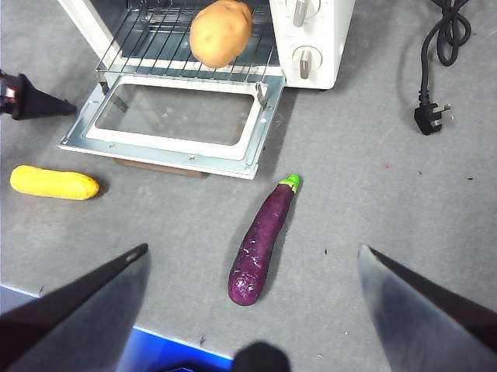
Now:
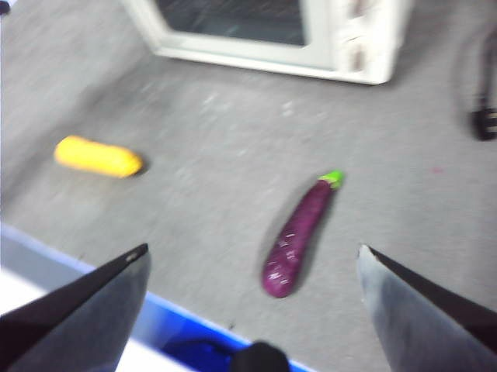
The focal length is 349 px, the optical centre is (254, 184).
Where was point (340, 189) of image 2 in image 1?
[299, 192]
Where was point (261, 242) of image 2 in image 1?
[226, 252]
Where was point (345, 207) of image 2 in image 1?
[305, 209]
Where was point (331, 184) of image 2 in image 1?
[290, 188]
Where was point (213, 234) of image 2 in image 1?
[178, 249]
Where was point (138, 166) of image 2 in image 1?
[96, 188]
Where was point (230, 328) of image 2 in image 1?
[201, 342]
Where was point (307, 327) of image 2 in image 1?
[278, 331]
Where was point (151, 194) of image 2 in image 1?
[112, 216]
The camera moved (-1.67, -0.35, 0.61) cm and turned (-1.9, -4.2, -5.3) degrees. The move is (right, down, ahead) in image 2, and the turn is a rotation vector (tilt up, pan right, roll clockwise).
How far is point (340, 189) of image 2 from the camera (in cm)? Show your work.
Same point in image 1: (299, 192)
Lens distortion: small
Corrected for the turn = (299, 192) rotated by (1.9, 4.2, 5.3) degrees = (325, 186)
Parallax in x = 325 - 340 = -15 px
Pixels from centre = 325 - 254 = 71 px
Depth = (focal length * move right - pixels from centre * move ahead) / parallax = (349 * (-1.67) - 71 * 0.61) / (-15) = (-582.83 - 43.31) / (-15) = -626.14 / (-15) = 41.7 cm
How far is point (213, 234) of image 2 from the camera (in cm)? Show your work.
Same point in image 1: (178, 249)
Lens distortion: small
Corrected for the turn = (178, 249) rotated by (1.9, 4.2, 5.3) degrees = (200, 230)
Parallax in x = 200 - 213 = -13 px
Pixels from centre = 200 - 254 = -54 px
Depth = (focal length * move right - pixels from centre * move ahead) / parallax = (349 * (-1.67) - (-54) * 0.61) / (-13) = (-582.83 - (-32.94)) / (-13) = -549.89 / (-13) = 42.3 cm
